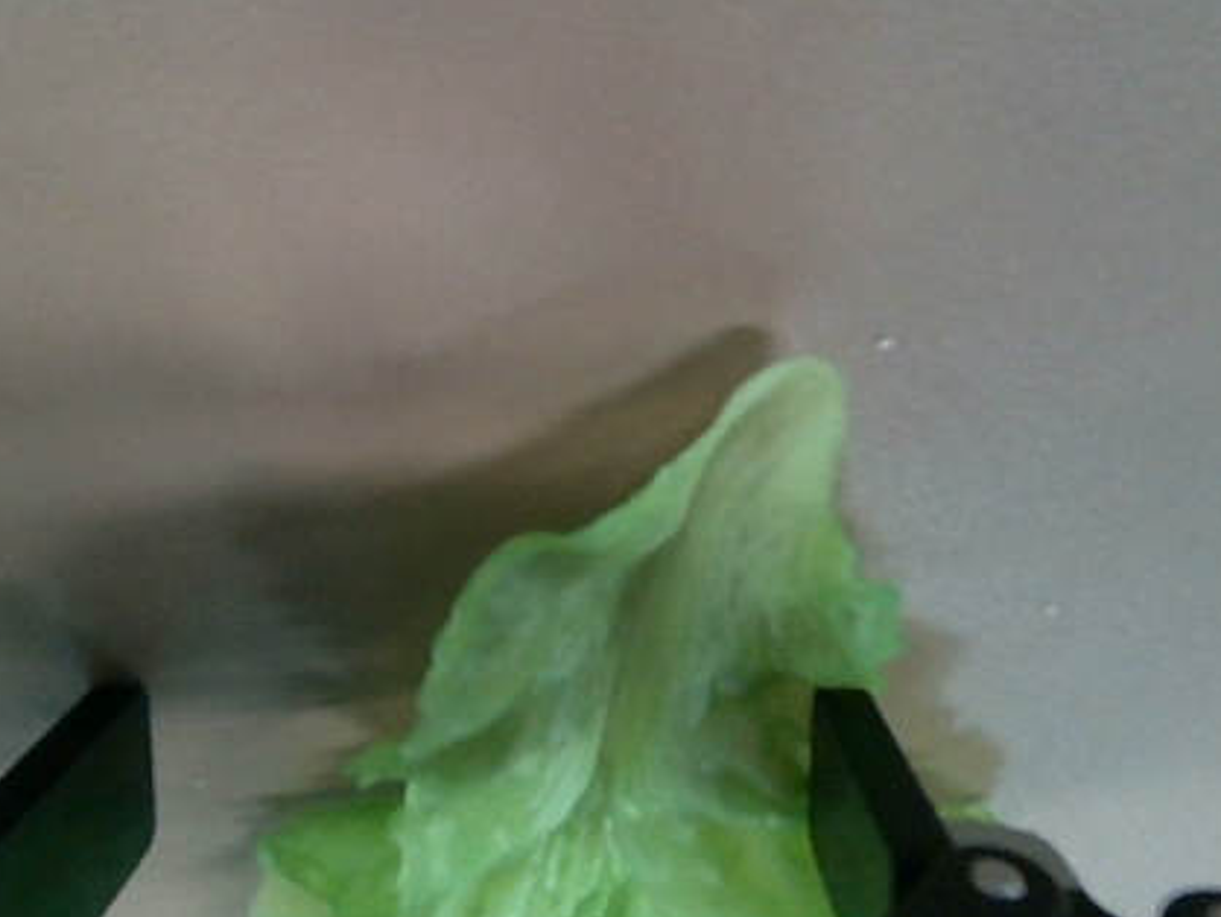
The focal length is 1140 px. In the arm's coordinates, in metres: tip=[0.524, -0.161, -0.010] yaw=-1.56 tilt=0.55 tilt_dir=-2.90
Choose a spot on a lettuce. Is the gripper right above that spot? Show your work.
Lettuce: at (582, 825)
Going straight down, the gripper lands at: (493, 714)
Offset right in the image ~ 0.010 m
Offset up in the image ~ 0.002 m
Image right, in the arm's axes = (cos(yaw), sin(yaw)) = (cos(-1.56), sin(-1.56)) = (0.011, -1.000)
Image up, in the arm's axes = (-sin(yaw), cos(yaw)) = (1.000, 0.011)
Move = offset right * image right + offset up * image up = 0.010 * (0.011, -1.000) + 0.002 * (1.000, 0.011) = (0.002, -0.010) m
New position = tip + move = (0.524, -0.161) + (0.002, -0.010) = (0.526, -0.171) m
Length of the move = sqrt(0.002**2 + (-0.010)**2) = 0.010 m
Lined up (within 0.02 m)? 0.010 < 0.02, so yes
